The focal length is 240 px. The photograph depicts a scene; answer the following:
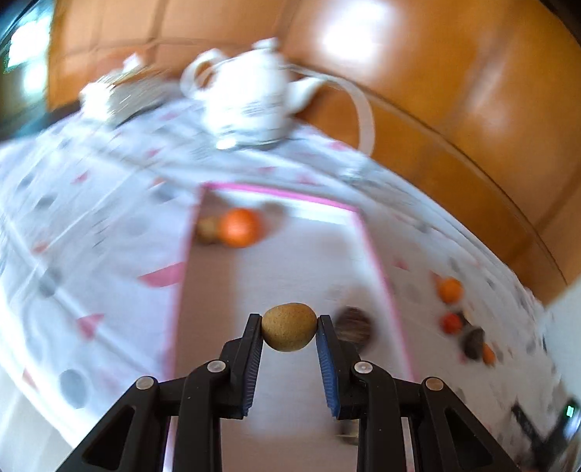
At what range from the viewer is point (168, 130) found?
0.361 metres

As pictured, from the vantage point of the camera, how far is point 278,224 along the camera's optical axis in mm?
268

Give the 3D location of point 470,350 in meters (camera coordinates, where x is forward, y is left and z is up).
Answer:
(0.226, -0.245, -0.146)

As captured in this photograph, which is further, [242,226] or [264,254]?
[264,254]

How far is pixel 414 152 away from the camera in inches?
16.79

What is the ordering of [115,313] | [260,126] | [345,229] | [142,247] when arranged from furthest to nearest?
1. [260,126]
2. [345,229]
3. [142,247]
4. [115,313]

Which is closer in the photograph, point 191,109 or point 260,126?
point 260,126

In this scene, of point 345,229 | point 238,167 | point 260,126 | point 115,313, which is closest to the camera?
point 115,313

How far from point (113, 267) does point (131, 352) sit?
8.2 cm

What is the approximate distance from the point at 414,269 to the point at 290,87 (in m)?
0.345

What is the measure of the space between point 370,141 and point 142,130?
44.4 cm

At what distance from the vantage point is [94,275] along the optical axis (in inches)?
6.15

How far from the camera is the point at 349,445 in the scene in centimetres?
12.5

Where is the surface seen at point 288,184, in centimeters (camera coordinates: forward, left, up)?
(31.9, 0.2, 7.0)

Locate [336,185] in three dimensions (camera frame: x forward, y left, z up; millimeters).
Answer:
(345, -68, 75)

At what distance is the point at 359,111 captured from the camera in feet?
1.372

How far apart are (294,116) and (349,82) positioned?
14.0cm

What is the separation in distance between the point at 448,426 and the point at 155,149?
0.416m

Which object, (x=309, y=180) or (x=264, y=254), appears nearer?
(x=264, y=254)

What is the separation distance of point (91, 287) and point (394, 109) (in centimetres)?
53.3

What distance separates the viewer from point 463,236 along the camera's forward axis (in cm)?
43.3

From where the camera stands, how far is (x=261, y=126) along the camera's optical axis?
1.160 ft

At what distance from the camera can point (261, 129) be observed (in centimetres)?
36.0
